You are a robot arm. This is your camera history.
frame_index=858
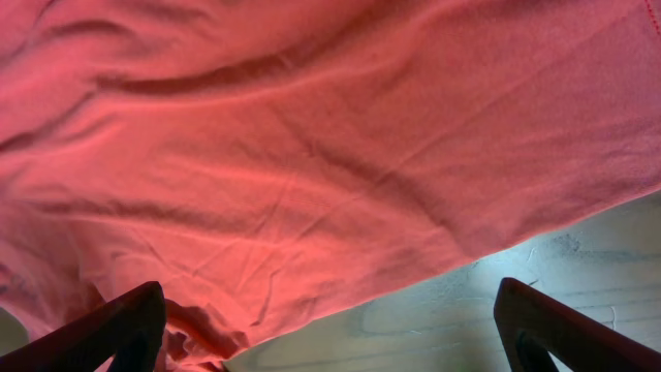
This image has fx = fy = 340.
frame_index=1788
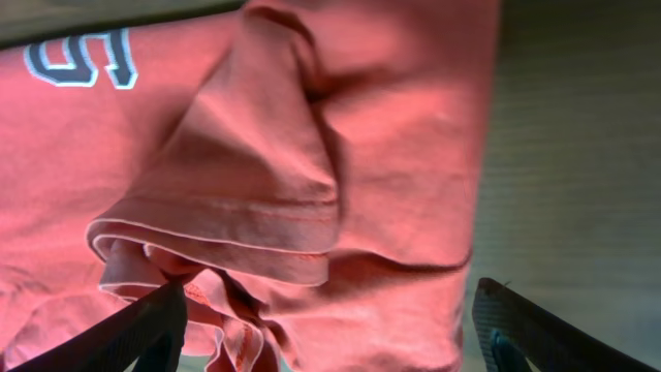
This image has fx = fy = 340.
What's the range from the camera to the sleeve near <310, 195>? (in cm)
About 13.8 centimeters.

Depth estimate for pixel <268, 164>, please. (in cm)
About 13.7 centimeters.

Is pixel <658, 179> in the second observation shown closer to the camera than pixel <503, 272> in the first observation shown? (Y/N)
Y.

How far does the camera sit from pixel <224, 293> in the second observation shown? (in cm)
About 16.0 centimeters.

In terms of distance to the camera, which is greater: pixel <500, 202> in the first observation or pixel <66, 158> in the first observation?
Pixel <66, 158> in the first observation.

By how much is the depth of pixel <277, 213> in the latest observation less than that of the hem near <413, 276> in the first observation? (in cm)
10.1 centimeters.

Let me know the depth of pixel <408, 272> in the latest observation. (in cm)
About 14.9 centimeters.

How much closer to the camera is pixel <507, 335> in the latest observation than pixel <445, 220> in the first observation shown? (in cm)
13.3 centimeters.

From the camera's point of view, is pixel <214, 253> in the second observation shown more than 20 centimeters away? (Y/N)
N.

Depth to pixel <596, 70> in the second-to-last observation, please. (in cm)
About 15.5 centimeters.

